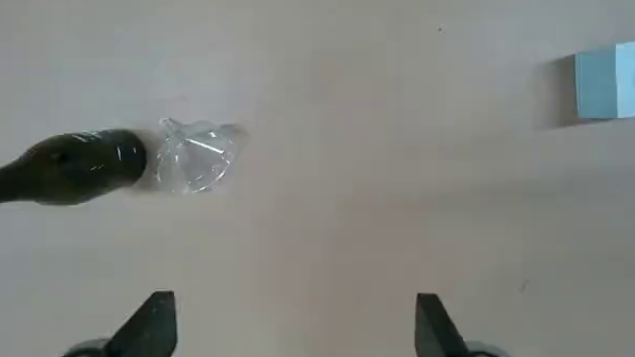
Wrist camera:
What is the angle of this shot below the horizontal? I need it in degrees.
81°
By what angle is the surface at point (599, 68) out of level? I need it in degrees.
88°
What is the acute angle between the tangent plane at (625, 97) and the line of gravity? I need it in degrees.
89°
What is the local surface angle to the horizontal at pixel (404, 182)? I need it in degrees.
0°
